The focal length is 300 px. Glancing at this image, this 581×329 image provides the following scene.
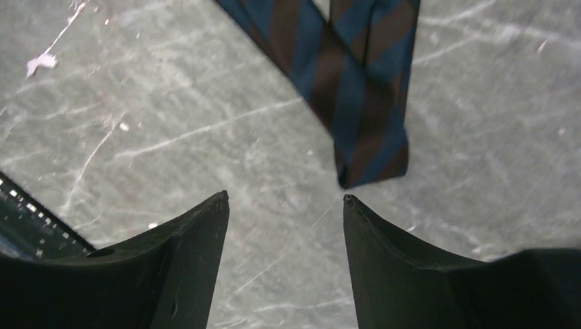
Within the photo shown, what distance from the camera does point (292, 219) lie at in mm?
299

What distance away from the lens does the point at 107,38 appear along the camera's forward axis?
244 mm

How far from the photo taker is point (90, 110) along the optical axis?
26.7 cm

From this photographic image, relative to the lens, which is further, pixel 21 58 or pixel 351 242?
pixel 21 58

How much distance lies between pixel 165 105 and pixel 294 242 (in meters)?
0.181

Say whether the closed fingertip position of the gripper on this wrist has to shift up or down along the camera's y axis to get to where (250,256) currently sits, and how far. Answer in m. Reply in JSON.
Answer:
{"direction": "down", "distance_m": 0.081}

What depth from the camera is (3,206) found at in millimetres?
307

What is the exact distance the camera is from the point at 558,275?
1.24 inches

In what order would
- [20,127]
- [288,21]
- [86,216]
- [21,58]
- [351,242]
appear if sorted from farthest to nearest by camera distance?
1. [86,216]
2. [20,127]
3. [21,58]
4. [288,21]
5. [351,242]

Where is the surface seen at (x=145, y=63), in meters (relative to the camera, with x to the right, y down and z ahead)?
(-0.127, -0.084, 0.250)

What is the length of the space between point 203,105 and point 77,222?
0.639ft

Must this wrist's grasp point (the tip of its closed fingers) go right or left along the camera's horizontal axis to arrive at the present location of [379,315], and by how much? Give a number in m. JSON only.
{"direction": "right", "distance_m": 0.028}

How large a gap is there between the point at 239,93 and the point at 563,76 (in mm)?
267

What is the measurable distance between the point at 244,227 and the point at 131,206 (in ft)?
0.388

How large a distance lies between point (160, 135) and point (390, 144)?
0.202 metres

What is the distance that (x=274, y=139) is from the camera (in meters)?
0.270

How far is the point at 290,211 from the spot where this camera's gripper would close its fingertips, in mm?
150

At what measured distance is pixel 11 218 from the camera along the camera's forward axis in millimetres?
311

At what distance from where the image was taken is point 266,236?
0.308 meters

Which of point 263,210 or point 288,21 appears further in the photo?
point 263,210

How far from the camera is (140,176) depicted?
0.948 ft

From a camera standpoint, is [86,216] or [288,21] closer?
[288,21]

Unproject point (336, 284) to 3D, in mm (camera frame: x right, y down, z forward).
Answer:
(45, 134, 327)

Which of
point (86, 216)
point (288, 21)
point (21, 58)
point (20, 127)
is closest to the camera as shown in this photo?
point (288, 21)

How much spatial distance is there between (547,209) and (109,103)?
42.0cm

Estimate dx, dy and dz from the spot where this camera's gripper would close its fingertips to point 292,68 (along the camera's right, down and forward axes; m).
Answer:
(0.003, -0.092, 0.081)

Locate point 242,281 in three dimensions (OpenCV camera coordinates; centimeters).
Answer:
(-6.0, 13.2, 33.1)
